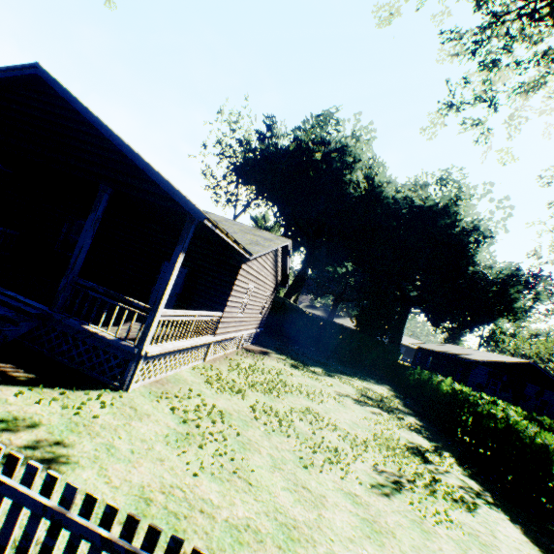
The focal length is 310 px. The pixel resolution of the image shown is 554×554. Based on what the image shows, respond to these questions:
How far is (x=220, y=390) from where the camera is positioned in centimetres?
963

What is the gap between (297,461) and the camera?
699cm

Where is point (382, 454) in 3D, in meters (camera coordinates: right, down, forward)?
(3.22, 5.42, 9.20)

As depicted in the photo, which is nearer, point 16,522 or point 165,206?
point 16,522

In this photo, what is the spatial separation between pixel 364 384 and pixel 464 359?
18371 mm

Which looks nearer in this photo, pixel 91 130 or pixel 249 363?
pixel 91 130

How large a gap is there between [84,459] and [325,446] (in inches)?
233

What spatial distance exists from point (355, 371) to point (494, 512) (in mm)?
18155

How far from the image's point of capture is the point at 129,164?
316 inches

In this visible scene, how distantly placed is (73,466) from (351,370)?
23565mm

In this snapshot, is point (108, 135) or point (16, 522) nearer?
point (16, 522)

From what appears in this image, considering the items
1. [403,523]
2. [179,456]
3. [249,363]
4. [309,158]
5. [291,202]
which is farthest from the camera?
[291,202]

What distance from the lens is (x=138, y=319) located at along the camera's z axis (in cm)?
1084

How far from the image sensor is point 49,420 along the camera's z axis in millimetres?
5317

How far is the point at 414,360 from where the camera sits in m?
51.3

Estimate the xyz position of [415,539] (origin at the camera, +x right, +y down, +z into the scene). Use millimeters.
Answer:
(2603, 4949, 5602)

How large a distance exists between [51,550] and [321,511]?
14.6 feet

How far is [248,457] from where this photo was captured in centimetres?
640

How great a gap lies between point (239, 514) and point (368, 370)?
27.9 m

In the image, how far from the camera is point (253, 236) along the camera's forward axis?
14935mm

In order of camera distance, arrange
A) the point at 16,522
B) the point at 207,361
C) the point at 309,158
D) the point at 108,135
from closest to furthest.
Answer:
1. the point at 16,522
2. the point at 108,135
3. the point at 207,361
4. the point at 309,158

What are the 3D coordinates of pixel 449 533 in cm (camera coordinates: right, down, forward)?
(365, 540, 626)

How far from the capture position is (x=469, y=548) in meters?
5.95
